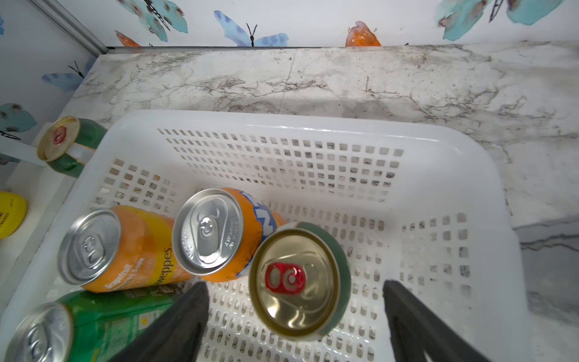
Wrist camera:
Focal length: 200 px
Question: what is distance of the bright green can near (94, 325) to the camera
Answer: Approximately 0.143 m.

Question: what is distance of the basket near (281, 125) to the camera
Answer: Approximately 0.172 m.

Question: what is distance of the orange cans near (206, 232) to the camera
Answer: Approximately 0.136 m.

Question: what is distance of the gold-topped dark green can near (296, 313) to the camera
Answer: Approximately 0.111 m.

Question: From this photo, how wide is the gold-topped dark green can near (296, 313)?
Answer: Somewhere near 0.060 m.

